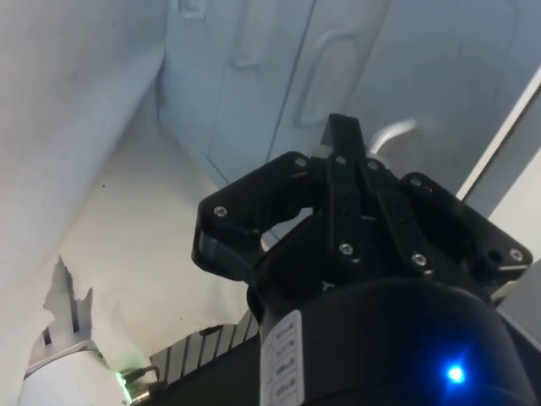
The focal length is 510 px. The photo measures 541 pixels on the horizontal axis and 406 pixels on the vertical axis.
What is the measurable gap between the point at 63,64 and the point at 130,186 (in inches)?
7.11

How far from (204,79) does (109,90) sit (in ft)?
0.318

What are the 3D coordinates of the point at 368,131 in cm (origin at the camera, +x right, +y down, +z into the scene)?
(6.0, -5.0, 32.0)

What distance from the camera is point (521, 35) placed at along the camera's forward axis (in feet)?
0.758

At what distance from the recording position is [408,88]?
0.942ft

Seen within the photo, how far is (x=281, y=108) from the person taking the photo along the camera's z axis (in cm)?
38.5

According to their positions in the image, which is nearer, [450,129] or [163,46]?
[450,129]

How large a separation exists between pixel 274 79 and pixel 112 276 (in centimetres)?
41.7

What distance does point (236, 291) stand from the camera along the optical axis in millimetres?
950

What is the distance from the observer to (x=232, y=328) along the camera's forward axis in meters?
1.083

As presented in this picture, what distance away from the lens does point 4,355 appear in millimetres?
649

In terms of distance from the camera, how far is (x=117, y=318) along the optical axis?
0.751 meters

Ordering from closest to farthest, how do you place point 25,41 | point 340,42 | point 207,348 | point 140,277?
point 340,42, point 25,41, point 140,277, point 207,348

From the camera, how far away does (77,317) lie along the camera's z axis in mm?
715

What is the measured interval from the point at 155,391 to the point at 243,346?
13.32 inches

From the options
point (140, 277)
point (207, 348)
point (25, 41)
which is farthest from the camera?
point (207, 348)

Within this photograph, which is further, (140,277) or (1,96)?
(140,277)

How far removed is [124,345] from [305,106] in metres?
0.548

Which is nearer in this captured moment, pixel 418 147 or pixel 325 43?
pixel 418 147

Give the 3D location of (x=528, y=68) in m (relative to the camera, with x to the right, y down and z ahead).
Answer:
(0.115, -0.064, 0.232)

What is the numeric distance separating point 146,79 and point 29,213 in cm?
18.4

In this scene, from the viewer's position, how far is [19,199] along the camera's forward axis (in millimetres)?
511

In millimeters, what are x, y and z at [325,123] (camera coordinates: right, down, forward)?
(36, -61, 353)
